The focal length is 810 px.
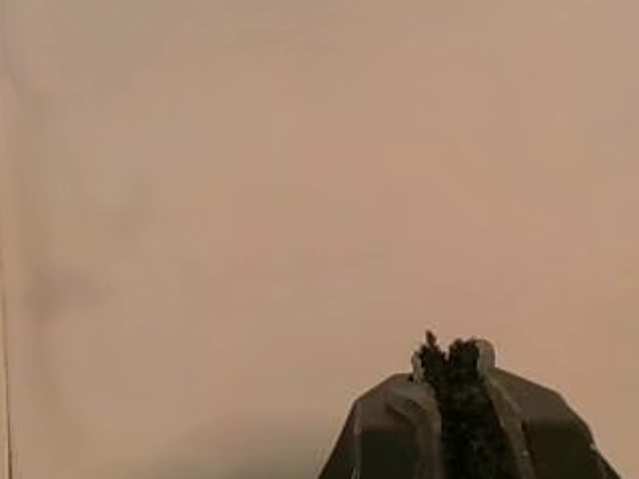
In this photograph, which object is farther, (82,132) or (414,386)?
(82,132)

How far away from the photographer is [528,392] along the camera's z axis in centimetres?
8.6

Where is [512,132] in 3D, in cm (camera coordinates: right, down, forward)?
(6.1, -3.4, 26.0)

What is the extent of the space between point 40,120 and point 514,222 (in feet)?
0.560

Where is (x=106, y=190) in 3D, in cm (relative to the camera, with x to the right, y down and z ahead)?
(-7.2, -1.6, 28.0)

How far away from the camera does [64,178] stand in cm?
28.5

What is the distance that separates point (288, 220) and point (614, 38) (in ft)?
0.400

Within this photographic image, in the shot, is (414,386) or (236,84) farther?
(236,84)

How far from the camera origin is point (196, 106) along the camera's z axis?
0.288m

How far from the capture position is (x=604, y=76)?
26.2 cm

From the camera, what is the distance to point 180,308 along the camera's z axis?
257 millimetres

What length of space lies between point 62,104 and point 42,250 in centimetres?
5.7

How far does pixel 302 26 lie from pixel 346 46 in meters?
0.019

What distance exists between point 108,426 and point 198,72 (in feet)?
0.416

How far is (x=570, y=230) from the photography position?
0.242m

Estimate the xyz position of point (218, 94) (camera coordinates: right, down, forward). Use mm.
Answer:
(-35, -49, 288)

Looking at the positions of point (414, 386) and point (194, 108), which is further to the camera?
point (194, 108)

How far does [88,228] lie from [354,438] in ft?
0.702

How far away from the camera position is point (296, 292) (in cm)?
25.1

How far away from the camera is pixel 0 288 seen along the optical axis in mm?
270

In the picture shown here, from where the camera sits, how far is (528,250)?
0.242m
